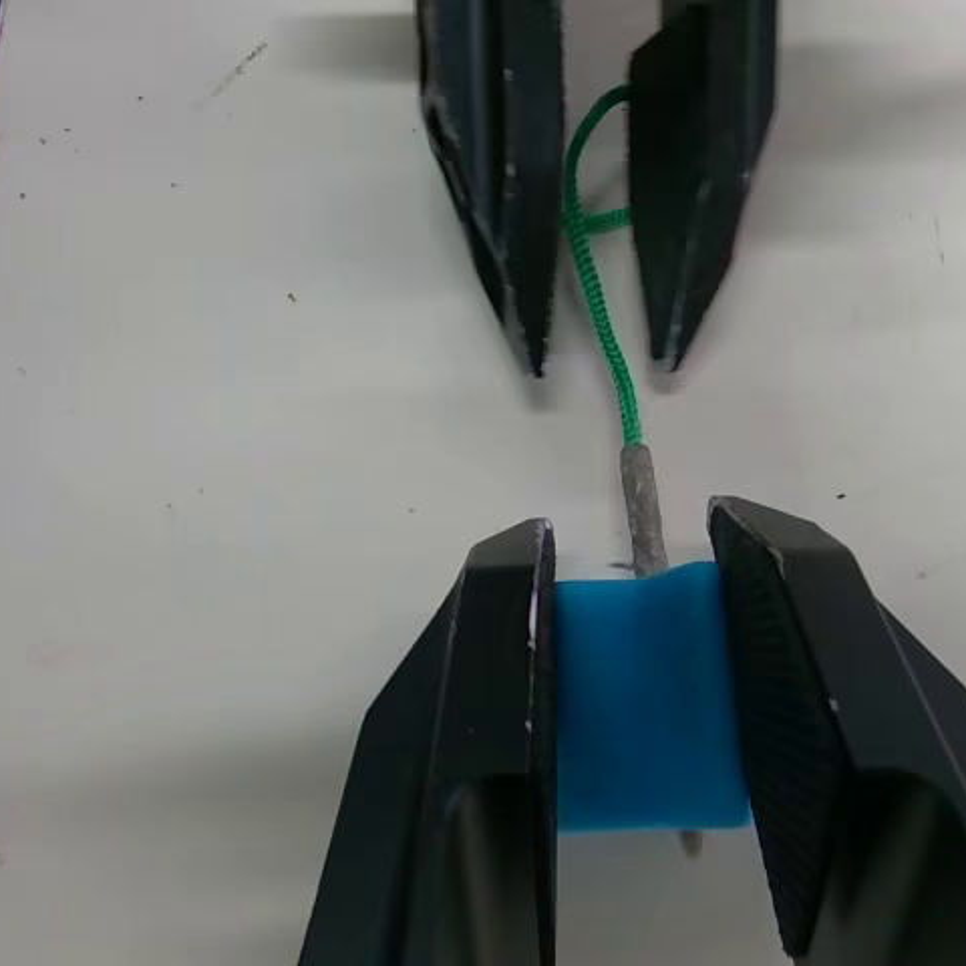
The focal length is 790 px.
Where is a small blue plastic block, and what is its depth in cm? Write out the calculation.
Pixel: (649, 755)
Opposite edges: (649, 579), (654, 828)
Apparent span = √((654 − 649)² + (828 − 579)²) = 249 px
Physical span ≈ 2.6 cm
Depth = focal length × physical span ÷ apparent span = 790 × 2.6 ÷ 249 = 8.2 cm
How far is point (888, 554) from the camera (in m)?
0.116
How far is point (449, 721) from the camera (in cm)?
6.4
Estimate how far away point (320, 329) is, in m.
0.122
